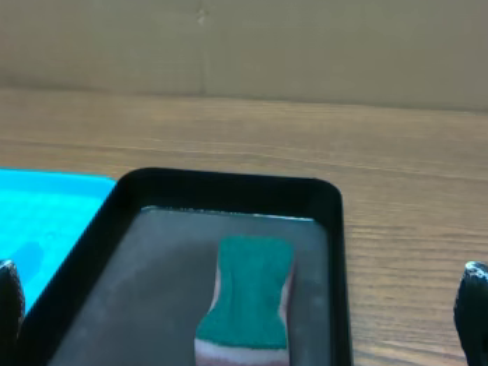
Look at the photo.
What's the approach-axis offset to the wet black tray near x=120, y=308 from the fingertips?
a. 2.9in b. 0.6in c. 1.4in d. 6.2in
d
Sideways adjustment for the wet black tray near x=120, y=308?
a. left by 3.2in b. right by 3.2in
a
